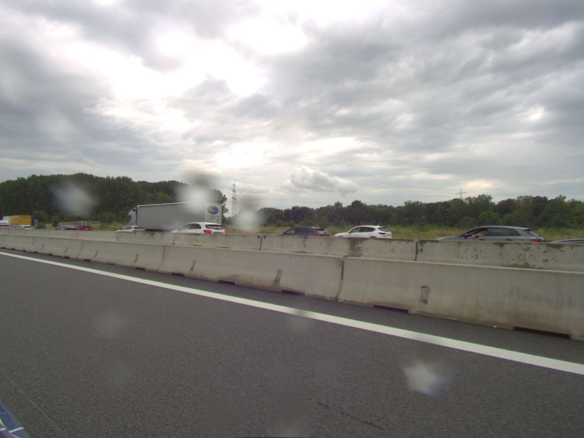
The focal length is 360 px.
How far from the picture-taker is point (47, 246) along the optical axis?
54.5 feet

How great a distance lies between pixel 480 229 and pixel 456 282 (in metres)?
38.0

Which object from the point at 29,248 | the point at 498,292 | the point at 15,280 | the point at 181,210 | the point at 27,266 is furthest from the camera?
the point at 181,210

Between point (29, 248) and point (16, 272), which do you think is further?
point (29, 248)

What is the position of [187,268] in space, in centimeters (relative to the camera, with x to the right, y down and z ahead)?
(-282, 128, 964)

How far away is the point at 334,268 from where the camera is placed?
6856 mm

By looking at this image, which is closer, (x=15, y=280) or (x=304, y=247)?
(x=15, y=280)

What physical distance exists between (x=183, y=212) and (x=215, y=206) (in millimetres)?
4537

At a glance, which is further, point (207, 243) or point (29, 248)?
point (29, 248)

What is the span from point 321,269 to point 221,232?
42.7 ft

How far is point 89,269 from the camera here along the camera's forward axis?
11.5 meters

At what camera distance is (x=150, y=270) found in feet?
34.9

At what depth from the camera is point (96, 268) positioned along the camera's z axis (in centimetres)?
1200

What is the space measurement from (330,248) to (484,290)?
274 inches

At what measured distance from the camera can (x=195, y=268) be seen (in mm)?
9503

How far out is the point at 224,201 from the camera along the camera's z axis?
38841 mm

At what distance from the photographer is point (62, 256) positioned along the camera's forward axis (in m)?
15.1

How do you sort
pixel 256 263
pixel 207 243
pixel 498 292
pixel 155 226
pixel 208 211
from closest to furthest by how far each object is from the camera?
pixel 498 292 → pixel 256 263 → pixel 207 243 → pixel 208 211 → pixel 155 226

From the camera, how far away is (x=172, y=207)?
41.3 metres

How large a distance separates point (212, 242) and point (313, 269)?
31.5 ft

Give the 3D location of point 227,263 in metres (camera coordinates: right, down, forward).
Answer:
(-1.53, 1.03, 8.65)

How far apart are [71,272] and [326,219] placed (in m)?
68.9

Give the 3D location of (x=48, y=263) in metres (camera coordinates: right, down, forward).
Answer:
(-9.32, 1.65, 13.50)
